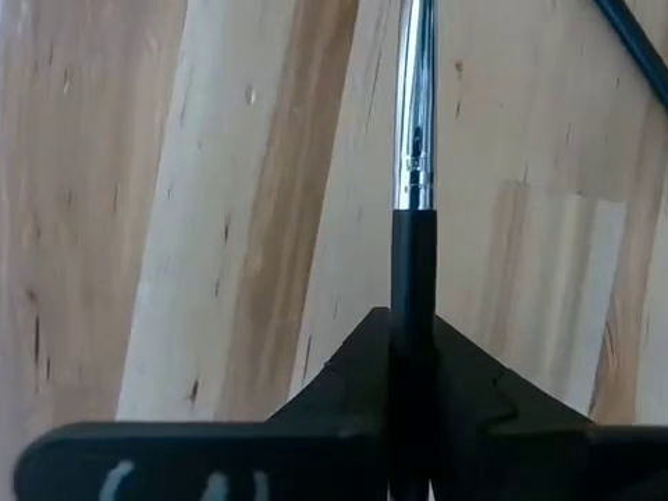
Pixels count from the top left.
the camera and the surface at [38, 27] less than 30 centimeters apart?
yes

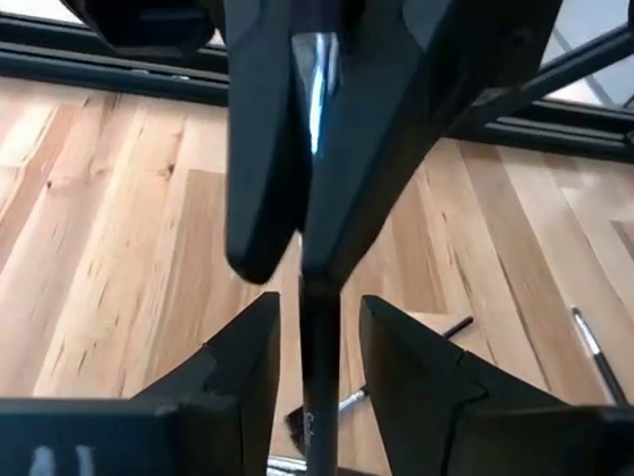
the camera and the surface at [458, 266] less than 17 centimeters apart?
no

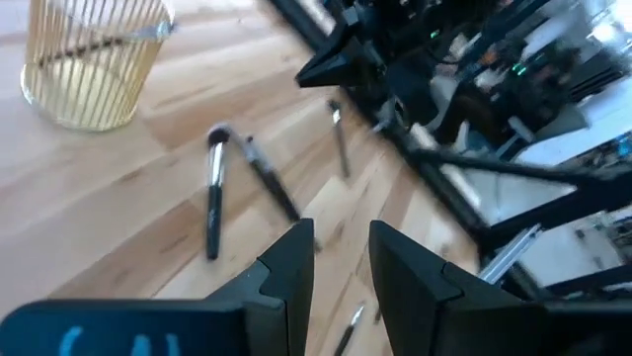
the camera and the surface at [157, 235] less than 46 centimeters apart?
yes

